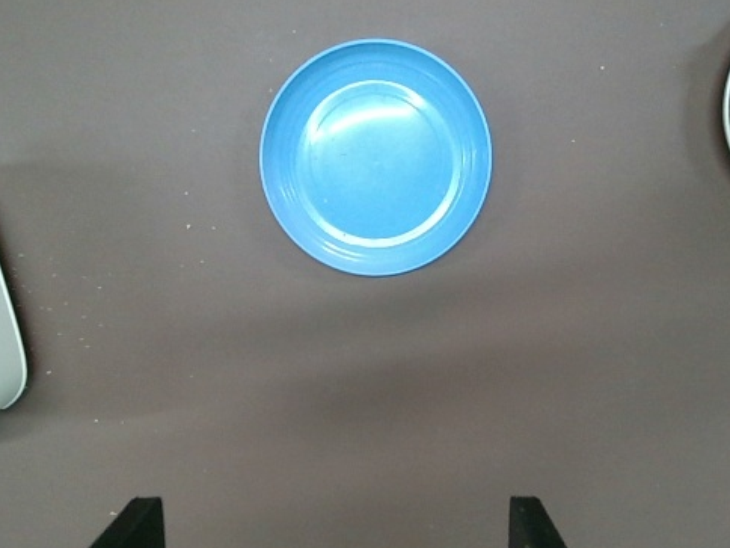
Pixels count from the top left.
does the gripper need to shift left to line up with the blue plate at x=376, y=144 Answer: No
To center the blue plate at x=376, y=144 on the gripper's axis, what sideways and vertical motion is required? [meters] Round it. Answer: The gripper should go 0.01 meters to the right and 0.16 meters up.
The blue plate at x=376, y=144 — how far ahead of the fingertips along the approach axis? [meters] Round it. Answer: Something like 0.36 meters.
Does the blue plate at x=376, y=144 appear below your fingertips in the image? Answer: No.
